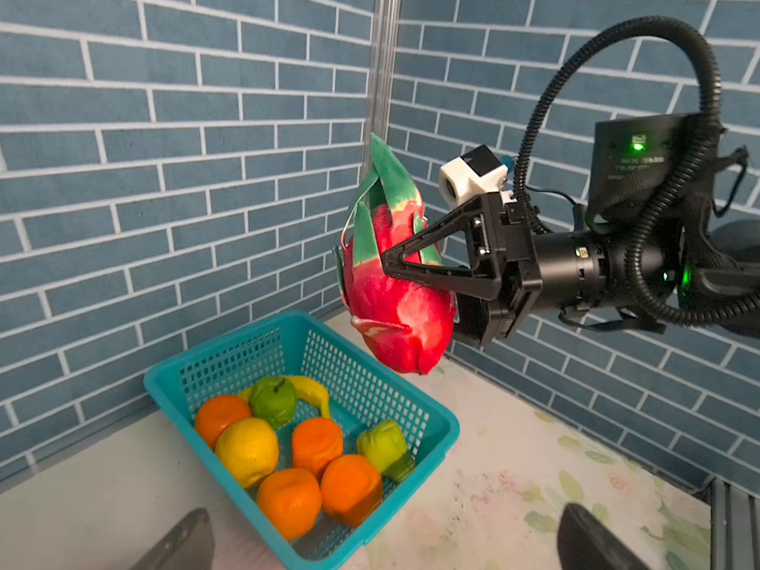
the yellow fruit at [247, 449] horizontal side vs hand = left
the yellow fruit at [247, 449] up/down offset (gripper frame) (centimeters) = down by 28.6
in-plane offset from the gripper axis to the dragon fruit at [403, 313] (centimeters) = right by 1.8, then down by 4.7
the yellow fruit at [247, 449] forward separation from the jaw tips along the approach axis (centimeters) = 29.4
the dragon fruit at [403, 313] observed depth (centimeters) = 27.7
